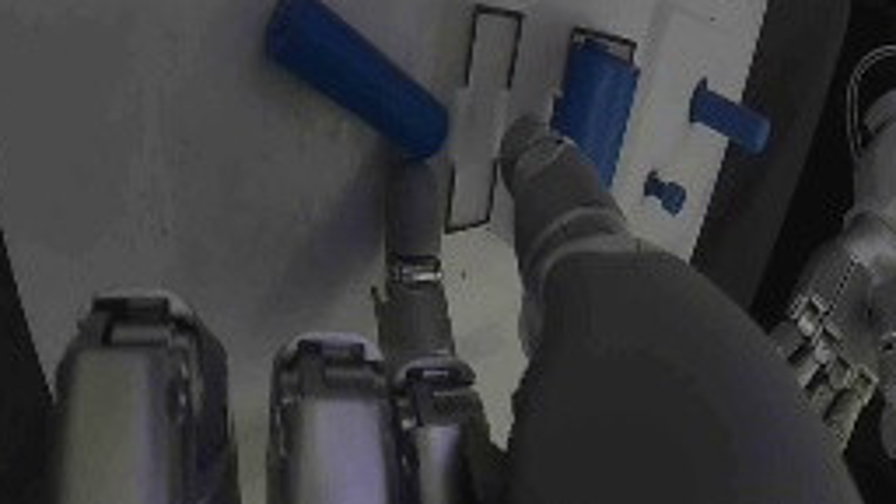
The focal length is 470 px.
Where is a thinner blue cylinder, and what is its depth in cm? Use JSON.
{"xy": [306, 40], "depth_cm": 9.5}
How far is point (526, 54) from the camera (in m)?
0.159
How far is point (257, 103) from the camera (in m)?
0.105
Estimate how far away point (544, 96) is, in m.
0.174
